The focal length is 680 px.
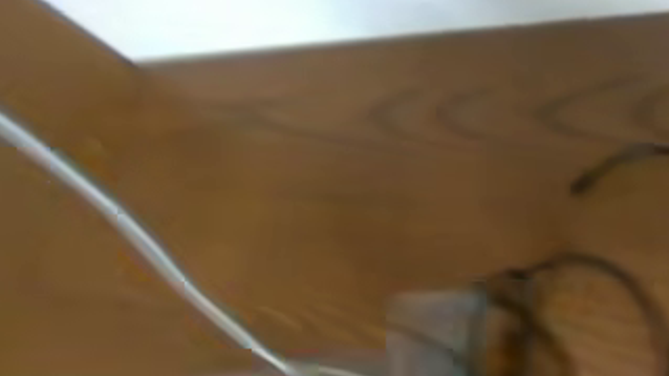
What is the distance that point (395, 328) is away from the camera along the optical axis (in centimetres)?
63.2

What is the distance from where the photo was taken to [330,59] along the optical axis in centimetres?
86.0

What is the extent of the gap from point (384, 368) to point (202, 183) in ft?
1.289

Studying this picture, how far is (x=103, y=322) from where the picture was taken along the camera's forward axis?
90.7 centimetres

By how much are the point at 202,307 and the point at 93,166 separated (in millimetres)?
377

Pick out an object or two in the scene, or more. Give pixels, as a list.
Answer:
- black cables (623, 341)
- white cable (97, 194)

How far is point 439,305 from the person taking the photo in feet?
2.002

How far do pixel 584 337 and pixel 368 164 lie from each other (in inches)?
12.36

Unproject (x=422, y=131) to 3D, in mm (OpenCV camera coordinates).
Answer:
(94, -59, 718)

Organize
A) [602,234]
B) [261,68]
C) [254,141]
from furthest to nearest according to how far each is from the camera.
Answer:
[261,68], [254,141], [602,234]

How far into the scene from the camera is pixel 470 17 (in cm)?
72.3

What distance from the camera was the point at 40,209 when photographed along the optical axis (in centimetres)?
104.9

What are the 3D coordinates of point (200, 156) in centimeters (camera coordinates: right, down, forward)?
(-17.0, -3.9, 93.4)

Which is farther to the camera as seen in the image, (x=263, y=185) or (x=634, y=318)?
(x=263, y=185)

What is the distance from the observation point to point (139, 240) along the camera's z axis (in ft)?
3.065

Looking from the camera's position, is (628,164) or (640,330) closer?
(640,330)

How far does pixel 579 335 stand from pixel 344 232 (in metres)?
0.284

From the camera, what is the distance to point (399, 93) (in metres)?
0.764
